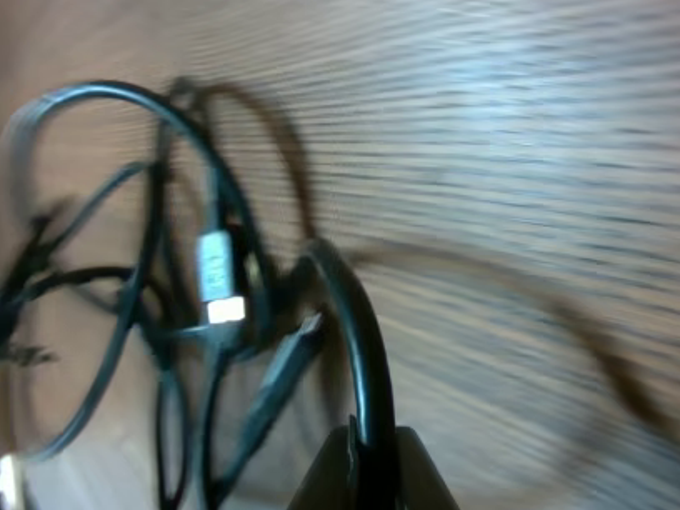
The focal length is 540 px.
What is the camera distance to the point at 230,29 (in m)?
0.190

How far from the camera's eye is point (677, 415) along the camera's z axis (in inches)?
3.36

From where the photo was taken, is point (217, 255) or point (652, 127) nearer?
point (652, 127)

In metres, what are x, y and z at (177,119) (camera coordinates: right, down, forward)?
(-0.062, -0.052, 0.211)

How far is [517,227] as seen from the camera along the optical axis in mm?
106

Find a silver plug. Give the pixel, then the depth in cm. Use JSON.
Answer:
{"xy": [220, 280], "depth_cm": 18.9}

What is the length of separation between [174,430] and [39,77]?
0.313 m

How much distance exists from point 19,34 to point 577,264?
1.740 ft

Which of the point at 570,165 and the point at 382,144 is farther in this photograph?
the point at 382,144

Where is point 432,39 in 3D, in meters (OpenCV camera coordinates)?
(0.021, -0.048, 0.119)

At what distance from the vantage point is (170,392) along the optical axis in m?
0.271

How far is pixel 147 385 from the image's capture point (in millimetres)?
299

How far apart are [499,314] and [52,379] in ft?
1.672

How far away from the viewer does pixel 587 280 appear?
96 mm

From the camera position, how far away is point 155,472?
30.3cm

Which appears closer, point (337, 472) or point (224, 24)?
point (337, 472)

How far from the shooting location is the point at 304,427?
0.178 metres

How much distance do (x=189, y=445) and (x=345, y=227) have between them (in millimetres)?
164
